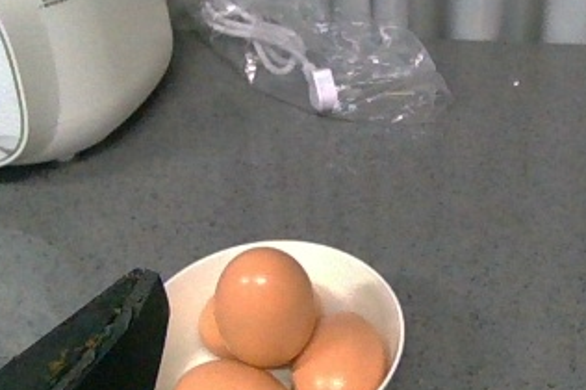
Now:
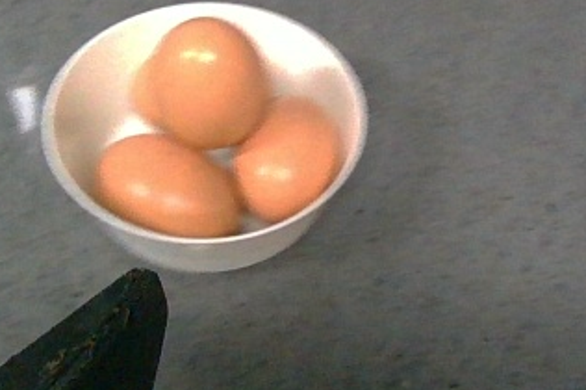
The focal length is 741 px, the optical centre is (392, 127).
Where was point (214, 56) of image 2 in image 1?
[266, 279]
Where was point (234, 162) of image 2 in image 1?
[293, 377]
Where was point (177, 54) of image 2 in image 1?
[234, 283]
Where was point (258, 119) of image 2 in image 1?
[310, 336]
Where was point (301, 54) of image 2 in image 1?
[344, 274]
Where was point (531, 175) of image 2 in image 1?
[573, 361]
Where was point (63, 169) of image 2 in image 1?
out of view
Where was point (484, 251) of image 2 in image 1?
out of view
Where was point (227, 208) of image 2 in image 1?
out of view
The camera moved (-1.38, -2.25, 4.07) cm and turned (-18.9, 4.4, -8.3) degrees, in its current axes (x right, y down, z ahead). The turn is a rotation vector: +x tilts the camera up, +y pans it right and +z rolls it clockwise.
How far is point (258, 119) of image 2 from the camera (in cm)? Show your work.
Match in image 1: (310, 336)
Lens distortion: small
Without the rotation = (310, 336) rotated by (18.9, -4.4, 8.3) degrees = (244, 70)
Parallax in y = 70 - 119 = -49 px
Pixels from centre = 70 - 127 = -57 px
Depth = (focal length * move down - pixels from centre * move ahead) / parallax = (741 * (-2.25) - (-57) * 4.07) / (-49) = (-1667.25 - (-231.99)) / (-49) = -1435.26 / (-49) = 29.3 cm
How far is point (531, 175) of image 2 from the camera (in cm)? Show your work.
Match in image 1: (573, 361)
Lens distortion: small
Without the rotation = (573, 361) rotated by (18.9, -4.4, 8.3) degrees = (490, 126)
Parallax in y = 126 - 175 = -49 px
Pixels from centre = 126 - 127 = -1 px
Depth = (focal length * move down - pixels from centre * move ahead) / parallax = (741 * (-2.25) - (-1) * 4.07) / (-49) = (-1667.25 - (-4.07)) / (-49) = -1663.18 / (-49) = 33.9 cm
